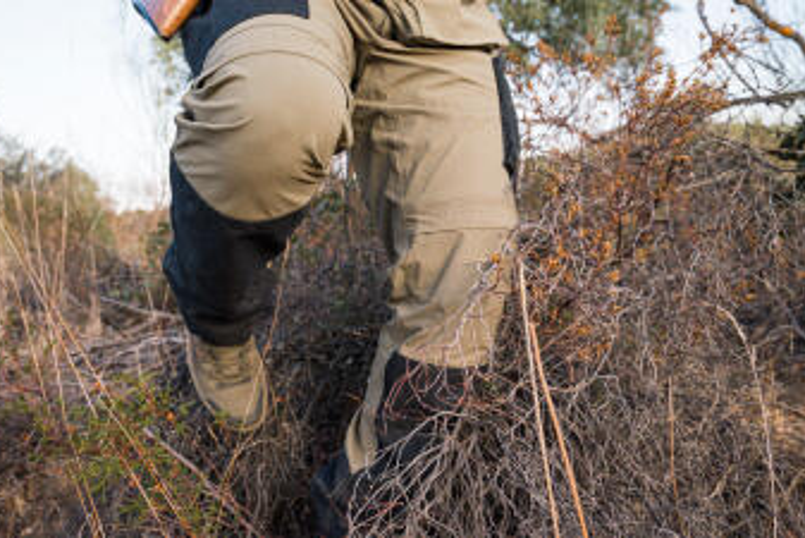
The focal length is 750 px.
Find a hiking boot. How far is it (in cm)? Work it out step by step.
Position in the image: (230, 381)
Endpoints: (192, 335), (263, 422)
Span in pixels = √((263 − 192)² + (422 − 335)²) = 112 px
Physical span ≈ 18.0 cm
Depth = focal length × physical span / span in pixels = 750 × 18.0 / 112 = 120.5 cm
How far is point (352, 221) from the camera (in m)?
1.53
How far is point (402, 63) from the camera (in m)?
1.04
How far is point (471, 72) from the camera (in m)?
1.06
